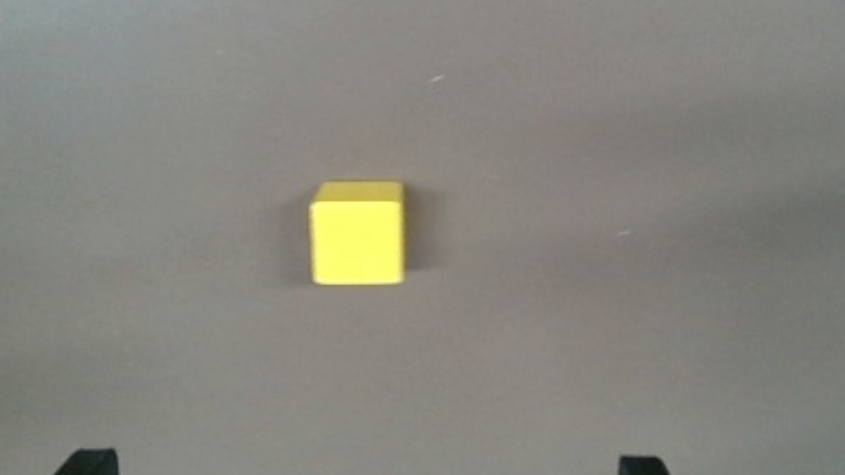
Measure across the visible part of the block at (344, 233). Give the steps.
Physical size ≈ 5.1 cm
Opposite edges: (311, 233), (403, 233)
Size in the image = 403 - 311 = 92 px
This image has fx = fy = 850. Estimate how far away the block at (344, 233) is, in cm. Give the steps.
Distance = focal length * physical size / size in the image = 850 * 5.1 / 92 = 47.1 cm
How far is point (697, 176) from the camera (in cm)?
52.4
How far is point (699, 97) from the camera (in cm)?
51.3
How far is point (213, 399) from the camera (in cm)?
55.8
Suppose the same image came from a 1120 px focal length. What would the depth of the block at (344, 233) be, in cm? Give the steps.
Distance = focal length * physical size / size in the image = 1120 * 5.1 / 92 = 62.1 cm
